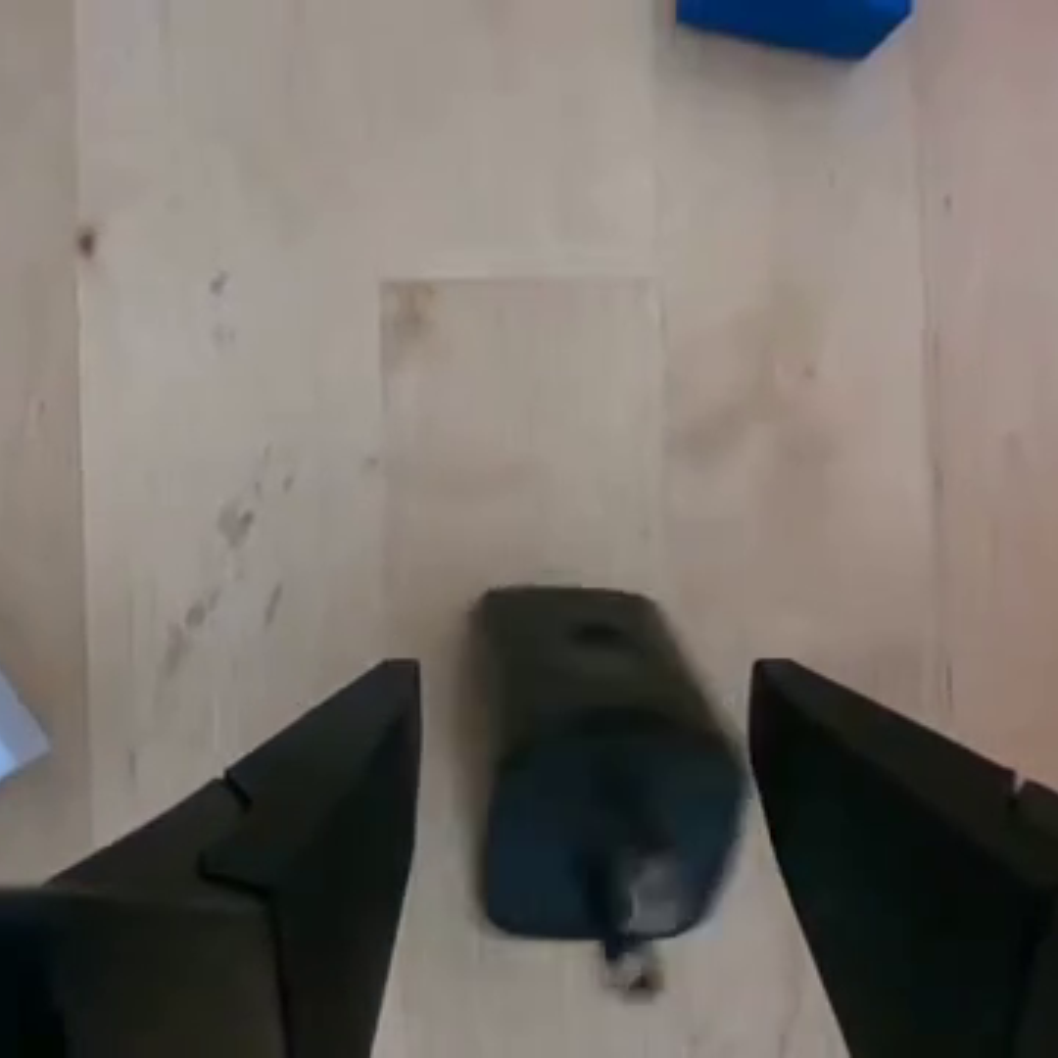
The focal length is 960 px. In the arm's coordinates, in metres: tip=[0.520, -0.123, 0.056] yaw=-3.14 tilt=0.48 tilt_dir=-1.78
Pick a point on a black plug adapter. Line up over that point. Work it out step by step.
Black plug adapter: at (598, 762)
Spot straight below the gripper: (586, 693)
Offset right in the picture ≈ -0.001 m
Offset up in the picture ≈ -0.006 m
Picture right, in the arm's axes = (cos(yaw), sin(yaw)) = (cos(-3.14), sin(-3.14)) = (-1.000, -0.002)
Picture up, in the arm's axes = (-sin(yaw), cos(yaw)) = (0.002, -1.000)
Move = offset right × picture right + offset up × picture up = -0.001 × (-1.000, -0.002) + (-0.006) × (0.002, -1.000) = (0.001, 0.006) m
New position = tip + move = (0.520, -0.123) + (0.001, 0.006) = (0.521, -0.117) m
Length of the move = √(0.001² + 0.006²) = 0.006 m
Lined up before the move (within 0.02 m)? 0.006 < 0.02, so yes
